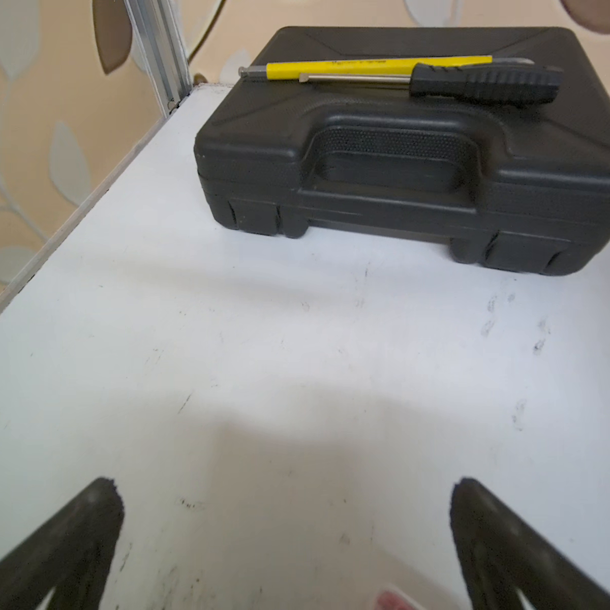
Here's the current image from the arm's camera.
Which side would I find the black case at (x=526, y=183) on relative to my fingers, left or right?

right

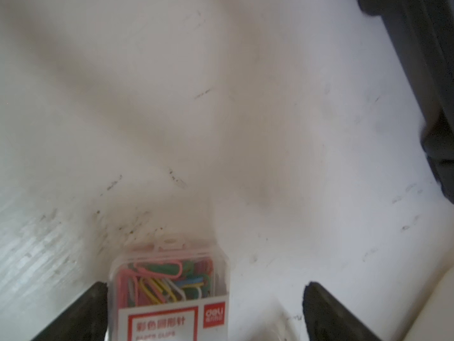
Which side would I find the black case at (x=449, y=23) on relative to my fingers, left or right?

right

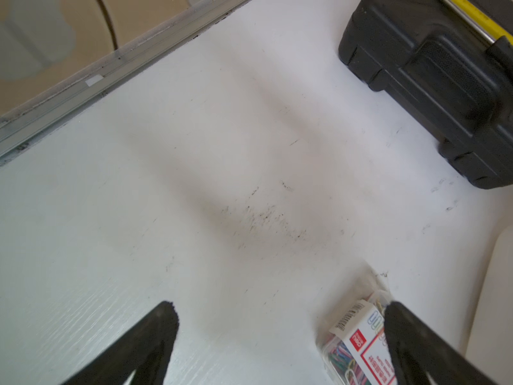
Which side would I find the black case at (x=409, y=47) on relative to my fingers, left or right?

right

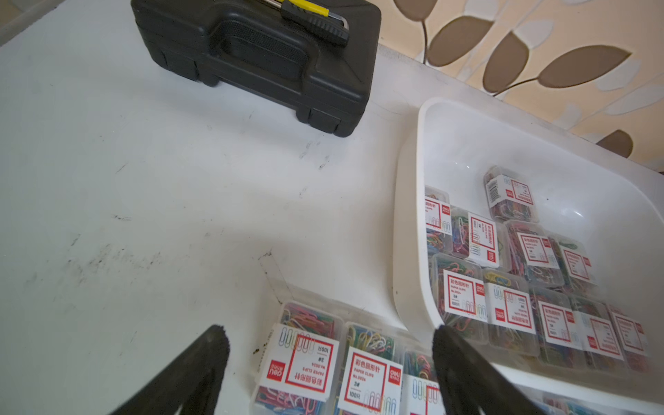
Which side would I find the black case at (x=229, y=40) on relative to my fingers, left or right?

left

